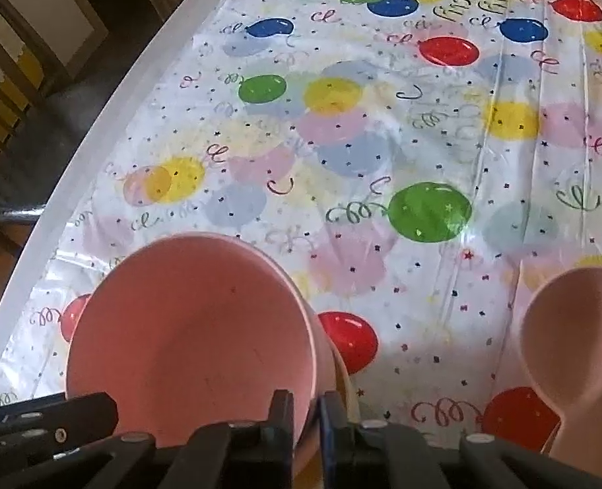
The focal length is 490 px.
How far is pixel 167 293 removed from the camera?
0.643 feet

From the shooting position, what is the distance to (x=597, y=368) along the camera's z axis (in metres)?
0.189

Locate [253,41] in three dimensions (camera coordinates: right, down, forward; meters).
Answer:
(-0.046, -0.199, 0.451)

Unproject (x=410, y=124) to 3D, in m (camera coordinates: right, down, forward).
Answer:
(0.078, -0.087, 0.341)

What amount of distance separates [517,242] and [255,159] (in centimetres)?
19.6

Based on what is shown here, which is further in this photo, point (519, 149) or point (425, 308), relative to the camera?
point (519, 149)

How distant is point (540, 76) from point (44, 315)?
430 mm

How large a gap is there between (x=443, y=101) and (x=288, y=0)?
23.4cm

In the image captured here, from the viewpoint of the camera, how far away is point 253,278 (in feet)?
0.621

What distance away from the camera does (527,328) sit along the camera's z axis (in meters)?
0.194

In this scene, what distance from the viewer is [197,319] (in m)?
0.203

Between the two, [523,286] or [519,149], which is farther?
[519,149]

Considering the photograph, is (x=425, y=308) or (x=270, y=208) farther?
(x=270, y=208)

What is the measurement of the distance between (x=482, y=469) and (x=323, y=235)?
0.803 ft

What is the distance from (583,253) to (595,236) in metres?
0.017

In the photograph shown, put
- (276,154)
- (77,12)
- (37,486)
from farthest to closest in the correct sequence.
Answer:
1. (77,12)
2. (276,154)
3. (37,486)

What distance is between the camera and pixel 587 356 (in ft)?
0.638

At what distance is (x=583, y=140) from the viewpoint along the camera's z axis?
29.7 cm

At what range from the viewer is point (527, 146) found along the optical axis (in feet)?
1.005

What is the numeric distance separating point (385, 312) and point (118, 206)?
9.25 inches

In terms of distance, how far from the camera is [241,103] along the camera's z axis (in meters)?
0.404

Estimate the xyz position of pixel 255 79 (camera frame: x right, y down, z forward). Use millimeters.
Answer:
(-40, -146, 416)

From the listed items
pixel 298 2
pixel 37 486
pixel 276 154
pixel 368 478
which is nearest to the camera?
pixel 37 486
